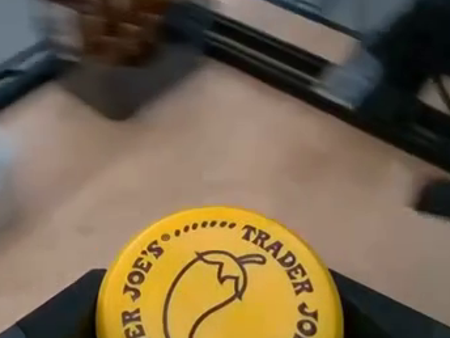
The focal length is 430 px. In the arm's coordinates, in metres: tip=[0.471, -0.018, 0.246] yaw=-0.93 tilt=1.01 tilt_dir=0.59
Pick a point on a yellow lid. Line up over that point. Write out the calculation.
Yellow lid: pixel (220, 321)
Going straight down, the gripper lands at: (203, 291)
Error right in the image ~ -0.003 m
Error up in the image ~ -0.020 m
Image right, in the arm's axes = (cos(yaw), sin(yaw)) = (cos(-0.93), sin(-0.93)) = (0.598, -0.802)
Image up, in the arm's axes = (-sin(yaw), cos(yaw)) = (0.802, 0.598)
Move = error right * image right + error up * image up = -0.003 * (0.598, -0.802) + (-0.020) * (0.802, 0.598) = (-0.018, -0.010) m
Goal = tip + move = (0.471, -0.018) + (-0.018, -0.010) = (0.453, -0.028) m
Length of the move = sqrt((-0.018)**2 + (-0.010)**2) = 0.021 m
Lined up before the move (within 0.02 m)? 0.021 >= 0.02, so no
